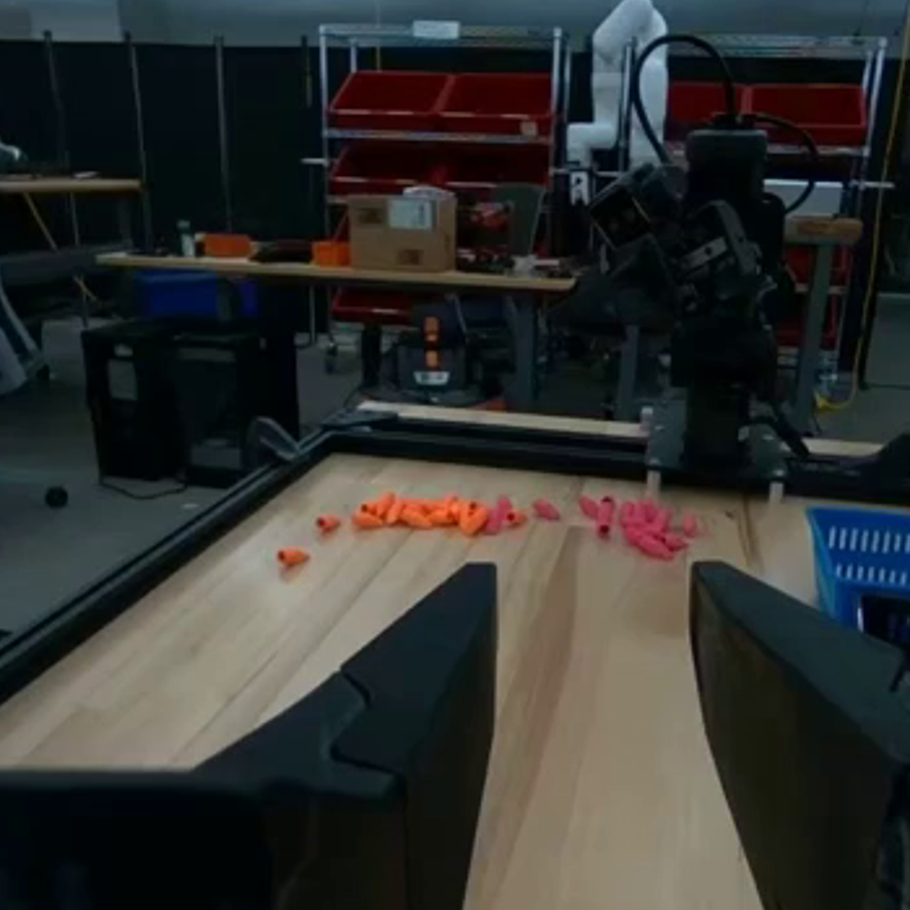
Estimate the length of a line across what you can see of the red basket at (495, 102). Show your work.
Physical span ≈ 47.2 cm
Opposite edges: (443, 103), (550, 107)
Apparent span = √((550 − 443)² + (107 − 103)²) = 107 px
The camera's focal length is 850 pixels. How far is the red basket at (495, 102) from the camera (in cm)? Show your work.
Depth = focal length × physical span ÷ apparent span = 850 × 47.2 ÷ 107 = 375.0 cm
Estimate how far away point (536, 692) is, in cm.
45.3
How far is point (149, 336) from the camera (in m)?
2.922
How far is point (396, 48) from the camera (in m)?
4.268
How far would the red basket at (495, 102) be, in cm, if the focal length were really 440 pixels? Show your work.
Depth = focal length × physical span ÷ apparent span = 440 × 47.2 ÷ 107 = 194.1 cm
